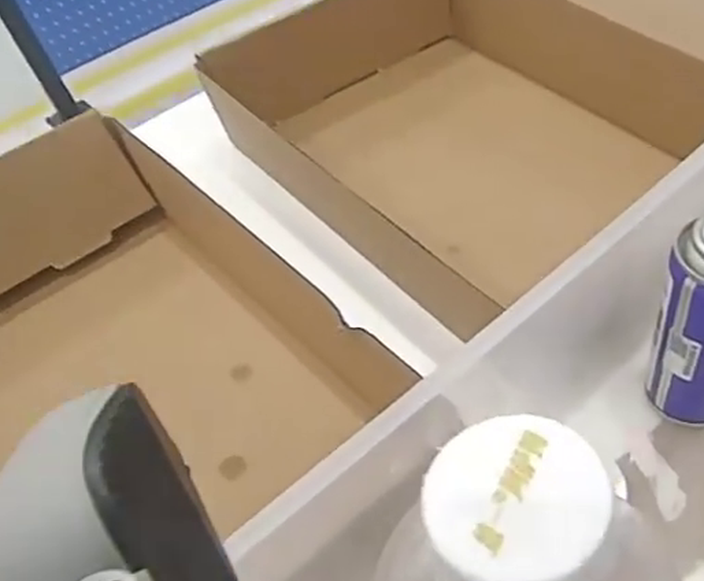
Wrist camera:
Q1. Estimate the distance between the camera and pixel (418, 200). Roughly is fine.
A1. 17in

Q2. Estimate the distance between the camera and pixel (170, 7). Roughly is fine.
A2. 96in

Q3. Estimate the distance between the camera and pixel (401, 430). Roughly is fine.
A3. 8in

